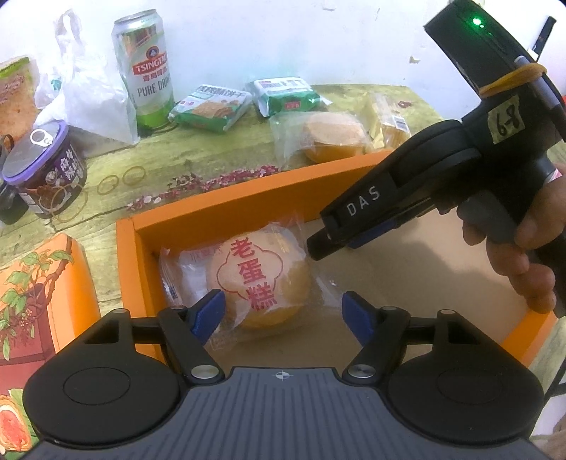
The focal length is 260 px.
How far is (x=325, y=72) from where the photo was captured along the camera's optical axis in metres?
0.389

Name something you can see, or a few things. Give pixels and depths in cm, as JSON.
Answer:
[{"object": "wrapped cake", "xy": [260, 280], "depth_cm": 16.6}, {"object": "orange box", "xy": [226, 216], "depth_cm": 19.7}]

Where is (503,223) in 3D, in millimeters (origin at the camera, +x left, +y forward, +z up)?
(-110, 98, 4)

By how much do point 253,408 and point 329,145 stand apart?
0.813 feet

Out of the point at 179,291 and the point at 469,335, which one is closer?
the point at 469,335

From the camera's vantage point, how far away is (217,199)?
18.9 centimetres

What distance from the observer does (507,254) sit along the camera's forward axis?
98 mm

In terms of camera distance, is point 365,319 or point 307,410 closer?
point 307,410

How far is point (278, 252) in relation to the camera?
7.12 inches

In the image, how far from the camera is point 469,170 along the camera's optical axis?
3.54 inches

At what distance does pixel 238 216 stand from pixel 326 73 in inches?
13.40

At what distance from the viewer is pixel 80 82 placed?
18.3 cm

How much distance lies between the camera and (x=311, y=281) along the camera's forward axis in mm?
186

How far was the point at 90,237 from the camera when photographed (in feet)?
0.720

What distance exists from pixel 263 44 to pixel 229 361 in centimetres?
39.7

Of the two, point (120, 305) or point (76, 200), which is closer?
point (120, 305)

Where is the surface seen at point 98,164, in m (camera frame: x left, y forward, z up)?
(0.239, 0.273, 0.088)

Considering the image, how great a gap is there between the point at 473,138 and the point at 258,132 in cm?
27.3
